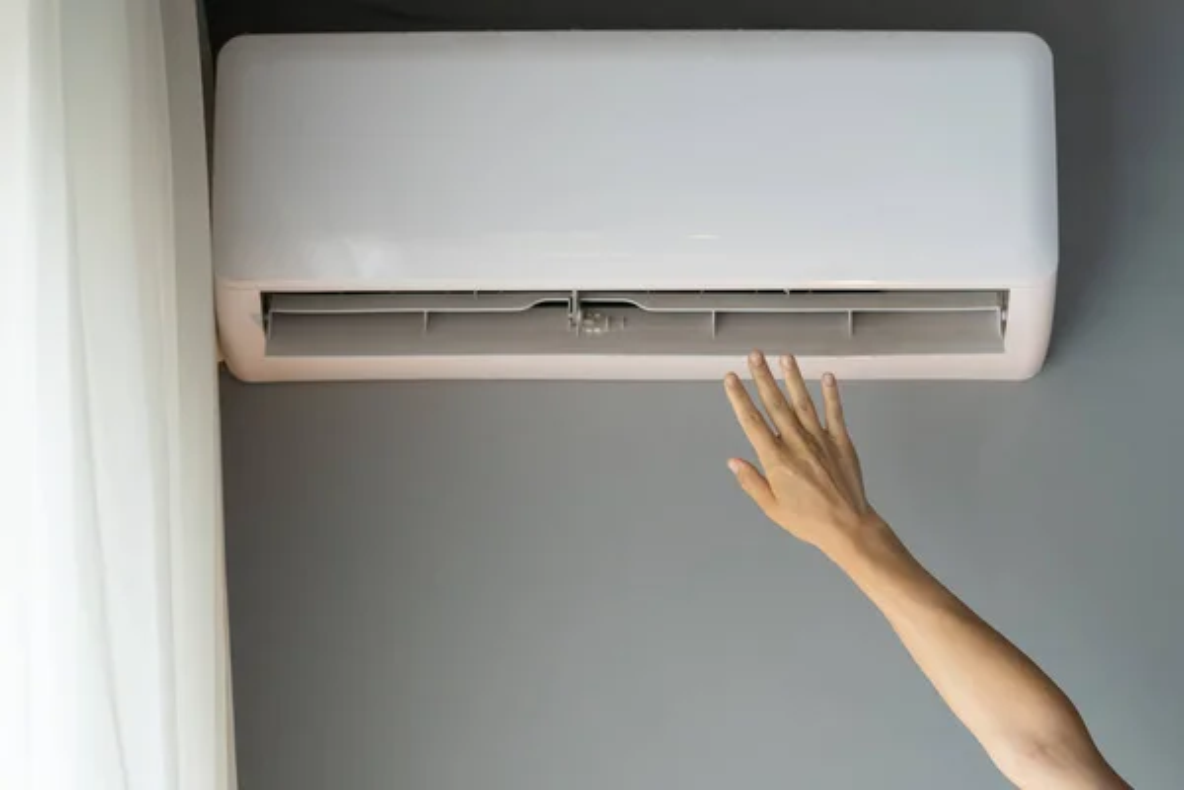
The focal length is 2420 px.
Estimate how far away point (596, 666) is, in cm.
239.5
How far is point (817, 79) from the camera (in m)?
2.249
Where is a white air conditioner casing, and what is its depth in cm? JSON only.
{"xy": [634, 204], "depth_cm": 223.5}
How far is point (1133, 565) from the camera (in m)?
2.424
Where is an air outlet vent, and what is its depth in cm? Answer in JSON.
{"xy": [636, 320], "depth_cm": 235.0}
